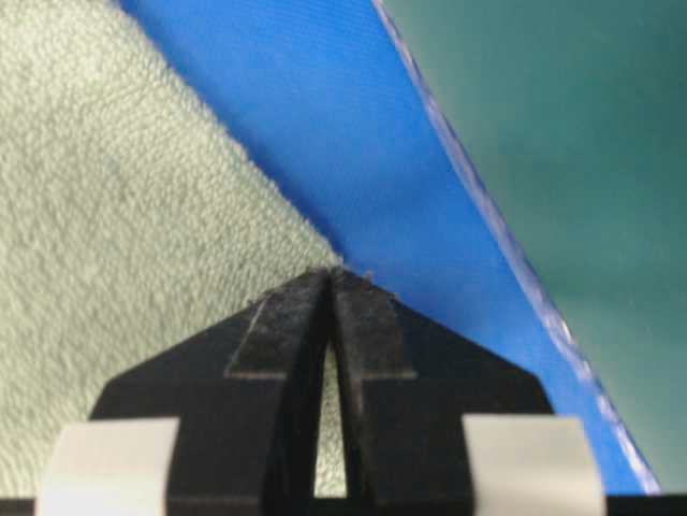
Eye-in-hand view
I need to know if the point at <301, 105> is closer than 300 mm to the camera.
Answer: Yes
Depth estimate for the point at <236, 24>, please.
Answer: 144 mm
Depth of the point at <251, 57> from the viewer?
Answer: 145 mm
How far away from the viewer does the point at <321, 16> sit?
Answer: 147 mm
